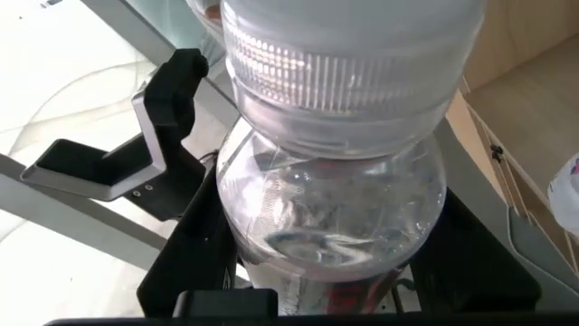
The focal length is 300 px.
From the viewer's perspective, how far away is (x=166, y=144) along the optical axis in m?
0.287

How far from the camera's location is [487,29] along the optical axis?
0.661m

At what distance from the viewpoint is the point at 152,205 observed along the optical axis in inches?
13.07

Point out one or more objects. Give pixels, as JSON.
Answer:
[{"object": "clear bottle", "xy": [335, 135]}]

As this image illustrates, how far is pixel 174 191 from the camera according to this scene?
32.4 centimetres

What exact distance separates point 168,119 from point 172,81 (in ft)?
0.112

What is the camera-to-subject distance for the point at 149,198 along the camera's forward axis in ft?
1.067

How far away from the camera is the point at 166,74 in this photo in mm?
264

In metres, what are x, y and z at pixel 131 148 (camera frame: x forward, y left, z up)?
(0.303, 0.160, 0.012)

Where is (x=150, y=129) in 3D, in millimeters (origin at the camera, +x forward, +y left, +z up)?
(263, 122, 27)

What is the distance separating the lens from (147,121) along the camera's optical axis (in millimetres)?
254

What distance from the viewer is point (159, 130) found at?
0.272 metres
